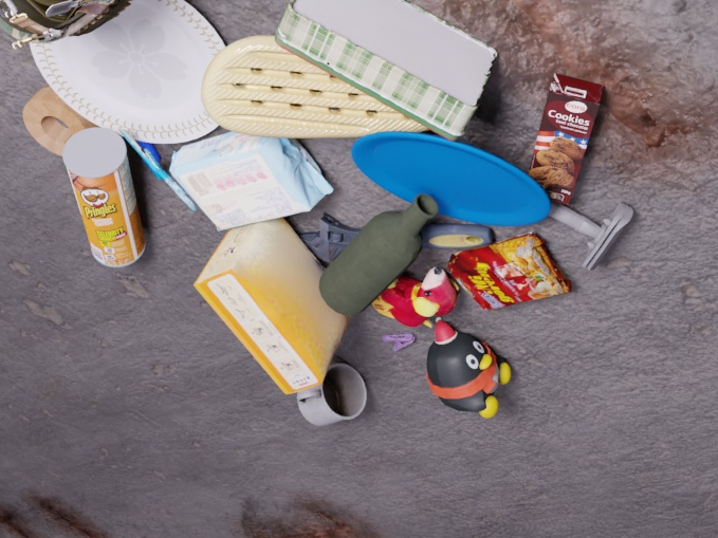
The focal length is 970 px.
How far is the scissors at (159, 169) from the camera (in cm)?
121.1
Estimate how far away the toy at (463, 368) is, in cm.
128.9
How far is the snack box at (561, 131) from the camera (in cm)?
101.1
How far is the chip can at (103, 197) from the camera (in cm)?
126.0
